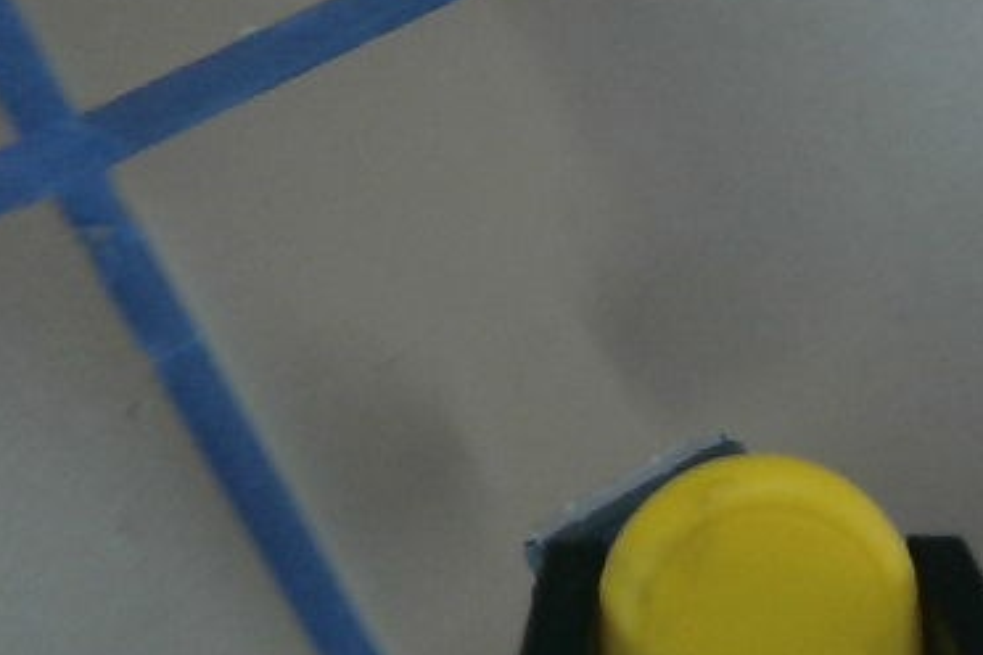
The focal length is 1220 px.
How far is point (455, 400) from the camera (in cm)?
23.7
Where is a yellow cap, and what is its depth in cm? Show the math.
Position in the image: (757, 582)
Edges: (603, 629), (918, 629)
Apparent size = 918 - 603 = 315 px
Real size ≈ 3.7 cm
Depth = focal length * real size / apparent size = 1220 * 3.7 / 315 = 14.3 cm
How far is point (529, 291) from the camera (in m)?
0.239
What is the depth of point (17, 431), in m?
0.212
